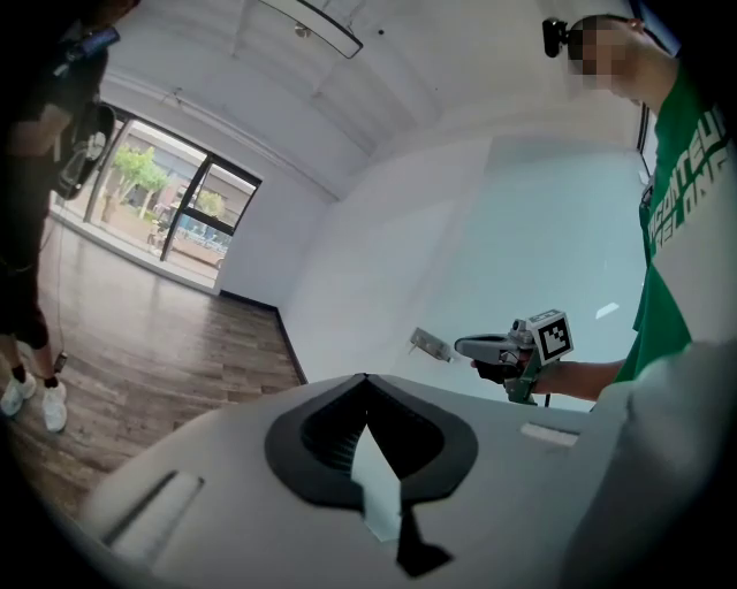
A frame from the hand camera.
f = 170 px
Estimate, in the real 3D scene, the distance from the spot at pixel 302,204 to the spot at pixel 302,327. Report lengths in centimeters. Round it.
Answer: 181 cm or so.
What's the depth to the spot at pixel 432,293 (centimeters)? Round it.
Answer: It's 83 cm away.
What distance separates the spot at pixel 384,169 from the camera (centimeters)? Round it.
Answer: I'd estimate 179 cm.
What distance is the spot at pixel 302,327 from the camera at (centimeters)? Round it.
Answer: About 177 cm from the camera.
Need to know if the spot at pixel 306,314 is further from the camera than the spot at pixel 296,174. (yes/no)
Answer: no
